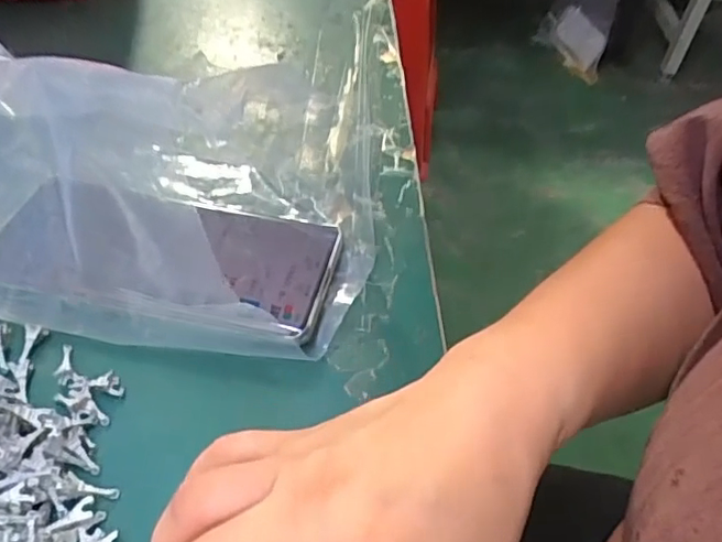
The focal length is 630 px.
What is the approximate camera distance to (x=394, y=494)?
7.19 inches

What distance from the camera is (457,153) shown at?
60.00 inches

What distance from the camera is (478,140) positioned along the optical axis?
5.163 feet

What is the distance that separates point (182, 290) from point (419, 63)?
1110 millimetres

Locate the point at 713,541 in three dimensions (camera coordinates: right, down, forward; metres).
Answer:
(0.096, 0.074, 0.166)

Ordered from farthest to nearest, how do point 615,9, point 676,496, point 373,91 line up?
point 615,9, point 373,91, point 676,496

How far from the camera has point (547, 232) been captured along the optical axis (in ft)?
4.310

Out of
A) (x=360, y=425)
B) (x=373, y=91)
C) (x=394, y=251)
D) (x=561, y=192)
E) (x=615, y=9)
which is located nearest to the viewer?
(x=360, y=425)

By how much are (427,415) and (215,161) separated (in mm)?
230

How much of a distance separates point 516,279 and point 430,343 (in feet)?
3.017

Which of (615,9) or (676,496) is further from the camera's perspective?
(615,9)

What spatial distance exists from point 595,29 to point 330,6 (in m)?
1.508

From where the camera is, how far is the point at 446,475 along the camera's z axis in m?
0.187

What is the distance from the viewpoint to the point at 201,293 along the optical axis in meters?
0.301

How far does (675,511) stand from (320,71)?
36.0 cm

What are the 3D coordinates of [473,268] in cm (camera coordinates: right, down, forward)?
(21.8, -0.5, 120.2)

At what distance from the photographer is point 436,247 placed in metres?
1.300

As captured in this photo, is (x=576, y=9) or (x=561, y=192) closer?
(x=561, y=192)

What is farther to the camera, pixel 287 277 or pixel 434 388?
pixel 287 277

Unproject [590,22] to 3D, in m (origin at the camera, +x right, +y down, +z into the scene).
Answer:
(0.661, -0.715, 1.771)

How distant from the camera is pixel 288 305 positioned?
11.69 inches

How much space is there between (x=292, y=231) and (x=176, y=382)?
0.095 metres

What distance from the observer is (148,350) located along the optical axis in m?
0.289
